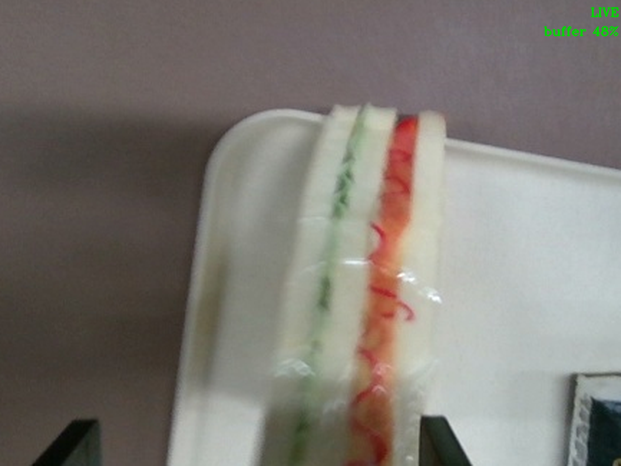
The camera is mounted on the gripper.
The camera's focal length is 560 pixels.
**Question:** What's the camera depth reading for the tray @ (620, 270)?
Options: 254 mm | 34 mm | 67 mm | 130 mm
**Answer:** 254 mm

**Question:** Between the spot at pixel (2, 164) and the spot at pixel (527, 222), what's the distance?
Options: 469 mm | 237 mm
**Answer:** 237 mm

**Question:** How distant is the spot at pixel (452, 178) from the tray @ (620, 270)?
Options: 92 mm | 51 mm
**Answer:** 92 mm

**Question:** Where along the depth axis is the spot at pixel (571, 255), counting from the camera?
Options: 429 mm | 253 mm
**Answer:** 253 mm

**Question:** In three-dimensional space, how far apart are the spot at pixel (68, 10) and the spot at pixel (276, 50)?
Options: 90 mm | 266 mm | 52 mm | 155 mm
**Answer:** 90 mm

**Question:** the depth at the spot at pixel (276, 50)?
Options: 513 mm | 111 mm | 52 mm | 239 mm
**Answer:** 239 mm

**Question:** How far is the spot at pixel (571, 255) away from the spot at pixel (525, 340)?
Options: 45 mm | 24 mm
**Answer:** 45 mm

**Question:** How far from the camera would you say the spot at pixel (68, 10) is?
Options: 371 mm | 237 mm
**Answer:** 237 mm

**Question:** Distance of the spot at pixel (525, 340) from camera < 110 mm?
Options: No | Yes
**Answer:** No

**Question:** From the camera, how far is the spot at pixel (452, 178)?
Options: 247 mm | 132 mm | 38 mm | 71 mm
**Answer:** 247 mm

